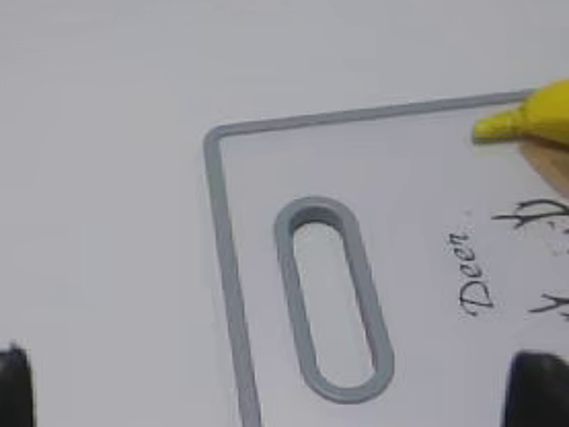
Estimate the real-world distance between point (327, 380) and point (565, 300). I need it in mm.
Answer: 114 millimetres
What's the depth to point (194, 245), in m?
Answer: 0.491 metres
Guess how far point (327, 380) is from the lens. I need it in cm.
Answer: 43.7 centimetres
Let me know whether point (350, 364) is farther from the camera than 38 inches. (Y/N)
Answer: N
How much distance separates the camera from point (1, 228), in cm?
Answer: 50.2 centimetres
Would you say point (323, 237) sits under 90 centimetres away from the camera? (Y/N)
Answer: Y
